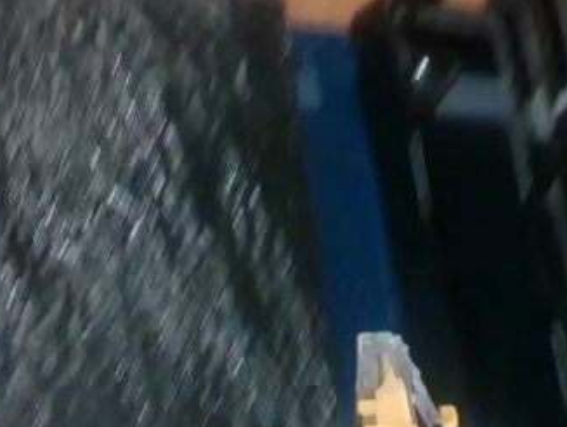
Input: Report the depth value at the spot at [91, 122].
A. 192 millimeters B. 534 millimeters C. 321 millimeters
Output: B
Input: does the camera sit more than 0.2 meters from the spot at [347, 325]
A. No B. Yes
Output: B
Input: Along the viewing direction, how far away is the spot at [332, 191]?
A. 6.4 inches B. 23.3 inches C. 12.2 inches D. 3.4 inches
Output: B
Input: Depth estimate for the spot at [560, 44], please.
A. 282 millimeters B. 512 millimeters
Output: B
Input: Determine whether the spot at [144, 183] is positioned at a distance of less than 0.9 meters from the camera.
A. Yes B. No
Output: A
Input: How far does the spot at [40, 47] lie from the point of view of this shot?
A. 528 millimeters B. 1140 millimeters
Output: A
